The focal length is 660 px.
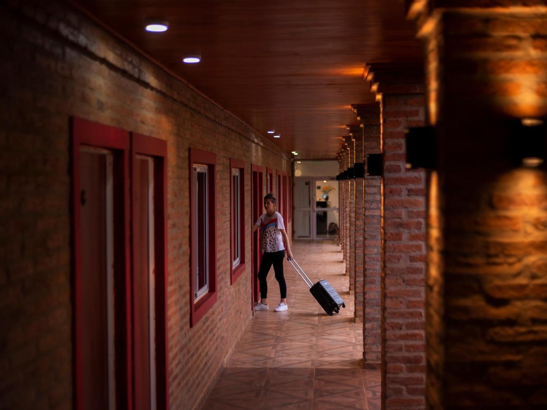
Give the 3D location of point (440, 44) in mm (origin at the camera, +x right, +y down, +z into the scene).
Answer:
(635, -611, 2508)

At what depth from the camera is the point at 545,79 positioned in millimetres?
2482

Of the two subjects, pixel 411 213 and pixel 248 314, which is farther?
pixel 248 314

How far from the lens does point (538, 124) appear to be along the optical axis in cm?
239

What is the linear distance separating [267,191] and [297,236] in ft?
37.7

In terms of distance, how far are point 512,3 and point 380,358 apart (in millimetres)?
5490

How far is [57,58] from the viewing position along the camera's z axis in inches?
122

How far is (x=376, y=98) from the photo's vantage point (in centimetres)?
544

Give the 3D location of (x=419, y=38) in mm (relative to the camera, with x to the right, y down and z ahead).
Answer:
(630, -718, 2850)

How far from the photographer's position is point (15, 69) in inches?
106

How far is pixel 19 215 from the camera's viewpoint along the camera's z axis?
2.73 meters

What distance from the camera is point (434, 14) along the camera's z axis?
250 centimetres

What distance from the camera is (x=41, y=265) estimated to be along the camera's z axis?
2895mm

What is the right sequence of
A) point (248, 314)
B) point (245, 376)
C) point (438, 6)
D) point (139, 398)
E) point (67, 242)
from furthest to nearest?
point (248, 314) → point (245, 376) → point (139, 398) → point (67, 242) → point (438, 6)

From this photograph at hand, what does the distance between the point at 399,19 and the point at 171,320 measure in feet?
9.53

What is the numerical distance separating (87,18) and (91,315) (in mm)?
1667

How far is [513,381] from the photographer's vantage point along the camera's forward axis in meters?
2.57

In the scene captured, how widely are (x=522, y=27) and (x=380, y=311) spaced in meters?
4.48

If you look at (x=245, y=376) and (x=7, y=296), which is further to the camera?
(x=245, y=376)

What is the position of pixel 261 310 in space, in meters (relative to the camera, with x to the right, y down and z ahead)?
(-0.20, 1.71, 10.79)

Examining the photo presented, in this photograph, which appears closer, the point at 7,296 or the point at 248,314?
the point at 7,296

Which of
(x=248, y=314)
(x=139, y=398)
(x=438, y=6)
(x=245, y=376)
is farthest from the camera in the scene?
(x=248, y=314)

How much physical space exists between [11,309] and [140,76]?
2189mm
